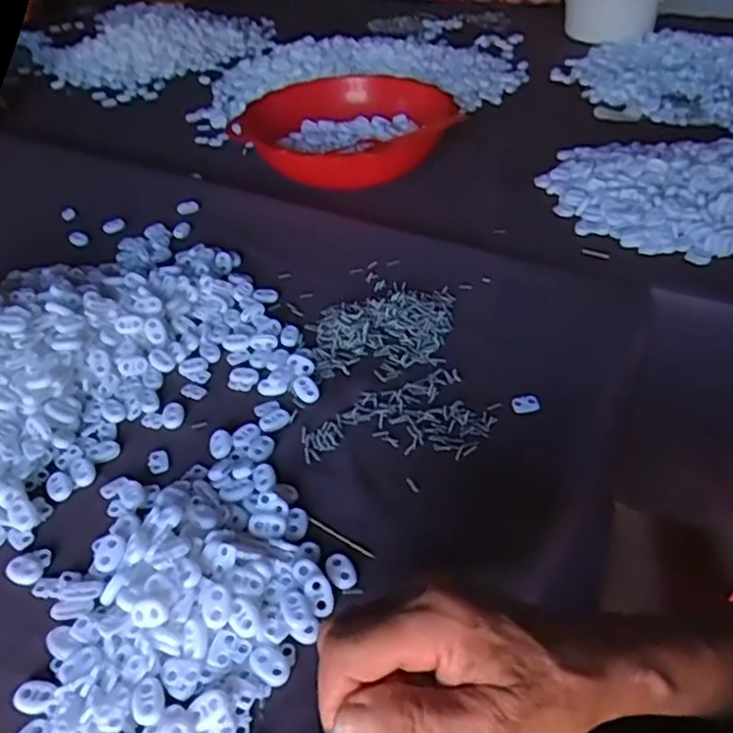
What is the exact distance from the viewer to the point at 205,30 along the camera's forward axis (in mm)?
1197

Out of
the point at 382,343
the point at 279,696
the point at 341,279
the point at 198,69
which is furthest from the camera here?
the point at 198,69

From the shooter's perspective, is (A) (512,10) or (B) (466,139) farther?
(A) (512,10)

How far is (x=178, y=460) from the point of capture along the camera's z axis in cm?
47.2

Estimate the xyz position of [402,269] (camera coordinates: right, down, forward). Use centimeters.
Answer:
(3.3, -8.9, 63.3)

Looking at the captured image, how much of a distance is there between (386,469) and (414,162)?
14.76 inches

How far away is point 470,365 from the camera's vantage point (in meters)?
0.528

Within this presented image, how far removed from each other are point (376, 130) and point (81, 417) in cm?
52.7

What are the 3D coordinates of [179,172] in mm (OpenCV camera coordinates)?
(-222, -230, 821)

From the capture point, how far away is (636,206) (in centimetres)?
68.7

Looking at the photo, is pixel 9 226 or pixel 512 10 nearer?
pixel 9 226

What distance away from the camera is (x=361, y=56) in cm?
102.3

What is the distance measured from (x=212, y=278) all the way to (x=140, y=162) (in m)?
0.341

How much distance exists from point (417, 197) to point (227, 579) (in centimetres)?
45.2

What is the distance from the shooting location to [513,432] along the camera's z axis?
485mm

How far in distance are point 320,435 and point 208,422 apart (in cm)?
8.5

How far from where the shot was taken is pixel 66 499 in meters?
0.448

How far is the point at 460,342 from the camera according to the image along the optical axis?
1.779 feet

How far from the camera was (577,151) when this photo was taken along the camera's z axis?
808mm

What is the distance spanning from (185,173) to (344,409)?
0.458 m

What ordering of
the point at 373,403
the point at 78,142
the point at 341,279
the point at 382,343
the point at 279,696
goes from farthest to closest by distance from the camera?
the point at 78,142 > the point at 341,279 > the point at 382,343 > the point at 373,403 > the point at 279,696

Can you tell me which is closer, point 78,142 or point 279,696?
point 279,696

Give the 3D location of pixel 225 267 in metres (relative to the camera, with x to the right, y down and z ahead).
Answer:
(-0.131, -0.091, 0.641)
